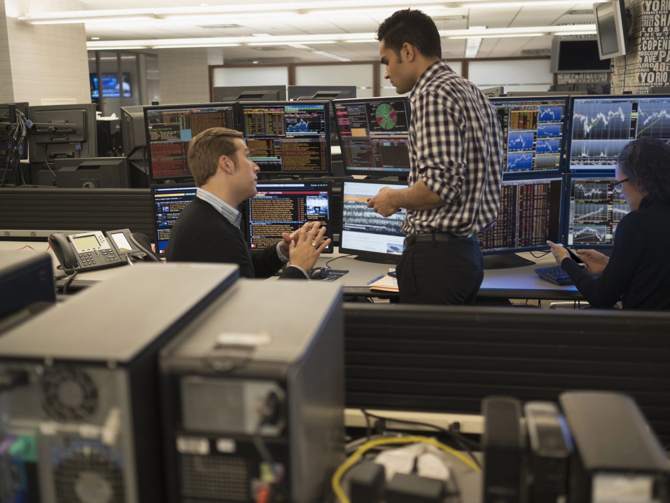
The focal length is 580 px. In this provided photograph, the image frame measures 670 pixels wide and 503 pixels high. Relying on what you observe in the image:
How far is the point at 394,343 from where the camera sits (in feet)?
3.55

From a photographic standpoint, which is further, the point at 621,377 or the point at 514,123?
the point at 514,123

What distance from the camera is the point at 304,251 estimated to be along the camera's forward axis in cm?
205

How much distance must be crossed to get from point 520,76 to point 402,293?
10.5m

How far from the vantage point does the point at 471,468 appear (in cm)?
95

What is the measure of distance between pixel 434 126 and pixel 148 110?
1.56 m

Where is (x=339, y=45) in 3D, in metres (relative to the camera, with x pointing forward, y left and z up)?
(11.68, -0.10, 4.13)

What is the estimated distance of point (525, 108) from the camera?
2.48 m

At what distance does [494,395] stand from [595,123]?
6.11 feet

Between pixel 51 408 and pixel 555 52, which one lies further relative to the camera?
pixel 555 52

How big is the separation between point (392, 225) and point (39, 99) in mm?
6171

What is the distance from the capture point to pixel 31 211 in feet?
10.0

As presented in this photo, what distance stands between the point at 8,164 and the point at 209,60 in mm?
9089

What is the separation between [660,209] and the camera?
6.04 feet

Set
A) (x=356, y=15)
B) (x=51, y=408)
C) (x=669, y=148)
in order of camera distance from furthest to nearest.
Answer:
(x=356, y=15)
(x=669, y=148)
(x=51, y=408)

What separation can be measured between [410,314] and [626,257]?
1125mm

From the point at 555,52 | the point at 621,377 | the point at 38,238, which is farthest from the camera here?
the point at 555,52

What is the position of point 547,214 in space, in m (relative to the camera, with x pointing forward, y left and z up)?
(2.56, -0.93, 0.16)

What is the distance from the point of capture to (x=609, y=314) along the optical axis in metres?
1.04

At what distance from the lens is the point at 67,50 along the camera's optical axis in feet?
24.7

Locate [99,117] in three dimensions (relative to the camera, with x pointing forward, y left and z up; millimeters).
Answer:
(6239, 2560, 1456)

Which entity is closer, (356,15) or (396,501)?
(396,501)

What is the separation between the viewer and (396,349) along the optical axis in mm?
1082
